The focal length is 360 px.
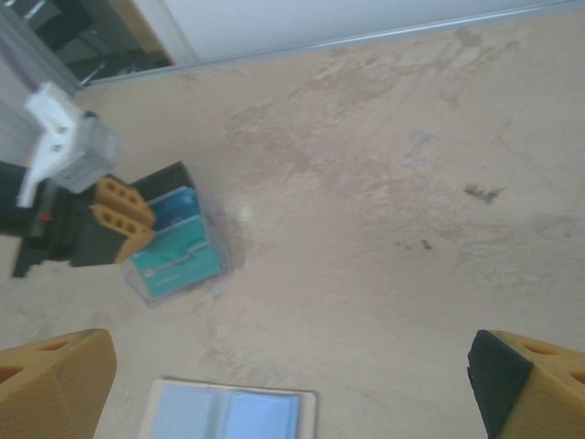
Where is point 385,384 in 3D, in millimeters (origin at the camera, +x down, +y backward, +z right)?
(131, -281, 74)

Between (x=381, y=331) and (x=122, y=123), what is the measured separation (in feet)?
1.90

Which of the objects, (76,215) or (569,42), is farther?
(569,42)

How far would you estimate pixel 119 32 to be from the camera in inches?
96.40

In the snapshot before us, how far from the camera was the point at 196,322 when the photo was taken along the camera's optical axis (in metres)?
0.37

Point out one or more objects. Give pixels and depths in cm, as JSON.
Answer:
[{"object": "card holder", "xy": [228, 416], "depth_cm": 30.4}, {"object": "cards", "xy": [174, 251], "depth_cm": 38.3}]

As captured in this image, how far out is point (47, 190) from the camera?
0.27 metres

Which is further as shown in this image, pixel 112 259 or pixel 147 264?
pixel 147 264

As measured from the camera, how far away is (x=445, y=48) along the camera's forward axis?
46.4 centimetres

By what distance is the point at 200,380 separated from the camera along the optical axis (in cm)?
33.4

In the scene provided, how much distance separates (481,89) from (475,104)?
26 mm

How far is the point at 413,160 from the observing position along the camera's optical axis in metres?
0.39

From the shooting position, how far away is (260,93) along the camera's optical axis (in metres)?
0.55

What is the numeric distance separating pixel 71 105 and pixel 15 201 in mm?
84

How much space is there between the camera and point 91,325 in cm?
41.6

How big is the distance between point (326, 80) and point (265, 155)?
14.6cm

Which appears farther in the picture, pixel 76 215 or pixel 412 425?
pixel 76 215

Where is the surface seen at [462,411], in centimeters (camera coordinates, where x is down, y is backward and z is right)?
(13.9, -25.5, 12.3)
